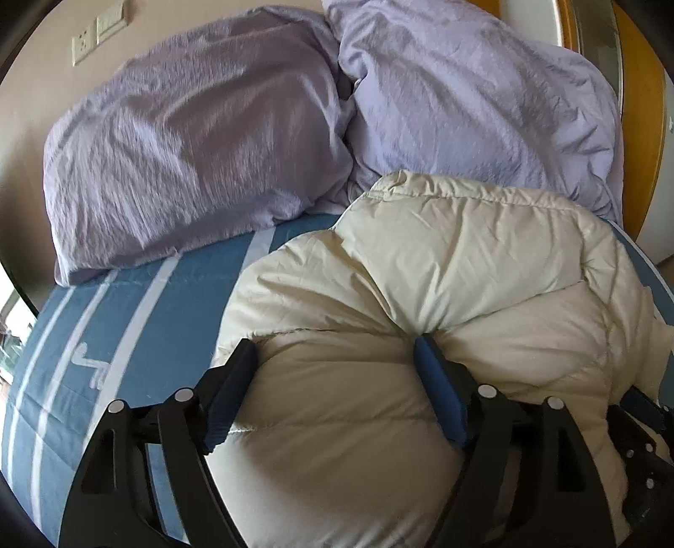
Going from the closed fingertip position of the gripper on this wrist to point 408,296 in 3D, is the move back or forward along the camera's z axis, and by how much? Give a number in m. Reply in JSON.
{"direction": "back", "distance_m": 0.019}

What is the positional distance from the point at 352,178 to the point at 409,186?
0.209 m

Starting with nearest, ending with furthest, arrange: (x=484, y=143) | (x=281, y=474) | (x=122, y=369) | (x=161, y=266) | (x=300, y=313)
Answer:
(x=281, y=474) → (x=300, y=313) → (x=122, y=369) → (x=484, y=143) → (x=161, y=266)

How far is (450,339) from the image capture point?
111 mm

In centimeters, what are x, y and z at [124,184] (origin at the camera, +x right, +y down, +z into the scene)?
(-26.6, -11.3, 22.9)

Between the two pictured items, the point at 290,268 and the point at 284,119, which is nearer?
the point at 290,268

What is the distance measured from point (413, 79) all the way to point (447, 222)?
228mm

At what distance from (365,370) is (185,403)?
0.070 metres

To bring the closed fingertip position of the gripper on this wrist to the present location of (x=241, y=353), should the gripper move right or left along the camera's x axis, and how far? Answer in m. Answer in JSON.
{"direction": "left", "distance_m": 0.038}

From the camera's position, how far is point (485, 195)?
119 mm

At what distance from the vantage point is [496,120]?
221mm

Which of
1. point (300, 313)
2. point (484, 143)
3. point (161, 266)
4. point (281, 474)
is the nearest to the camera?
point (281, 474)

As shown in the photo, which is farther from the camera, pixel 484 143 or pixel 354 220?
pixel 484 143

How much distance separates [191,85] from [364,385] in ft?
1.153

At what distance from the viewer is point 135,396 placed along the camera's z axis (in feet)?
0.512

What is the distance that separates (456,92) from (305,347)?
1.019 ft

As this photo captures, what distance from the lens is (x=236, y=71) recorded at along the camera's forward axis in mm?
223

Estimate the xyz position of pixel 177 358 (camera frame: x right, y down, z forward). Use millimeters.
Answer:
(-139, 73, 187)

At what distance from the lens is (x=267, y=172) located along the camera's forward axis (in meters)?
0.269

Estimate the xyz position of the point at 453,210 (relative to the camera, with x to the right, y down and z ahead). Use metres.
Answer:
(0.057, -0.032, 0.116)

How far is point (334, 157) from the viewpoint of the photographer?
0.298 m

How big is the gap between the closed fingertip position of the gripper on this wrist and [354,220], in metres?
0.063

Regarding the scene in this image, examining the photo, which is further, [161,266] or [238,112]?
[161,266]

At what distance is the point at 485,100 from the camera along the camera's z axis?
21.2cm

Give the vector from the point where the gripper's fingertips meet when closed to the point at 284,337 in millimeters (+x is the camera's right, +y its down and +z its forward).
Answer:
(-23, -7, -19)

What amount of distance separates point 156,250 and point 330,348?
313mm

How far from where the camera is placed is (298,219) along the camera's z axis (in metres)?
0.334
